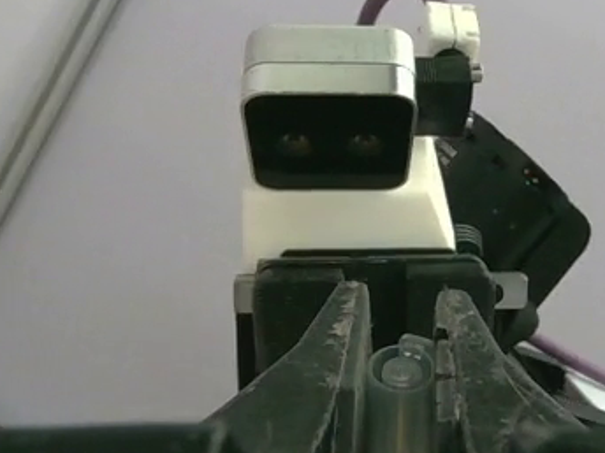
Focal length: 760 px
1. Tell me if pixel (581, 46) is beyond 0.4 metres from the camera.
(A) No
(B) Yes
B
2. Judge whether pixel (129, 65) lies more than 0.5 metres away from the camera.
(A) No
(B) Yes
B
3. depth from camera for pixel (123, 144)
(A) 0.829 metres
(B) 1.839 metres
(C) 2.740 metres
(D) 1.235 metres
A
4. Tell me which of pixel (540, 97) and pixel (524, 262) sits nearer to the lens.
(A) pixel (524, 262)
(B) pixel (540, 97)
A
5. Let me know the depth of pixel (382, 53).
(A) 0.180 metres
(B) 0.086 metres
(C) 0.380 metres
A
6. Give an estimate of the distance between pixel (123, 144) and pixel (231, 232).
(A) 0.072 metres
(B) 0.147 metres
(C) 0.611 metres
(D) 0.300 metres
B
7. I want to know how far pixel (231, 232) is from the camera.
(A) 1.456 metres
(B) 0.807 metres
B
